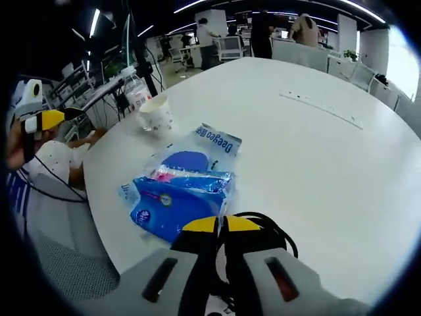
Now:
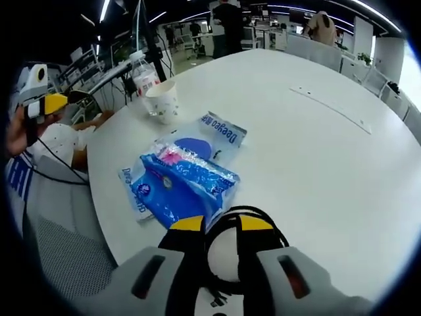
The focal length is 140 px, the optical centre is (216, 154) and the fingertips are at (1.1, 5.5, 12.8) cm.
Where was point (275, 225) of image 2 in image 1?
[279, 228]
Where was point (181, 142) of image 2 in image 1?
[178, 156]
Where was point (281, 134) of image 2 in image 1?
[275, 139]
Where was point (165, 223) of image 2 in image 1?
[167, 238]
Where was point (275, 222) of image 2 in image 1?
[279, 226]
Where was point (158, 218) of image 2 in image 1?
[159, 236]
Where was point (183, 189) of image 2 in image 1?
[186, 200]
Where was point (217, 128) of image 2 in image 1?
[212, 139]
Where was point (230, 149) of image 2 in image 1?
[227, 159]
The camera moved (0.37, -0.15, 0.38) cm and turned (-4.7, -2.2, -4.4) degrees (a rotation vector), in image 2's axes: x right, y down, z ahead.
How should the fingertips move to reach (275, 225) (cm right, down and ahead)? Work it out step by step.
Match in image 1: (279, 228)
Lens distortion: too large to triangulate
Depth by eye ≈ 14.8 cm
Right of the camera ≈ 7.4 cm
Down from the camera ≈ 8.9 cm
Offset = (right, down, depth) − fingertips = (7.4, 8.9, 14.8) − (1.1, 5.5, 12.8) = (6.3, 3.4, 2.0) cm
If I closed now, would that point be between the fingertips? no
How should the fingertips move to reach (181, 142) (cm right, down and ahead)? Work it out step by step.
Match in image 1: (178, 156)
Lens distortion: small
Corrected for the turn = (178, 156) rotated by (4.7, 2.2, 4.4) degrees = (184, 142)
Disparity in x = 184 − 181 = 3 px, too small to triangulate
Depth by eye ≈ 24.2 cm
Right of the camera ≈ -6.3 cm
Down from the camera ≈ -2.1 cm
Offset = (right, down, depth) − fingertips = (-6.3, -2.1, 24.2) − (1.1, 5.5, 12.8) = (-7.4, -7.6, 11.4) cm
If I closed now, would that point be between the fingertips? no
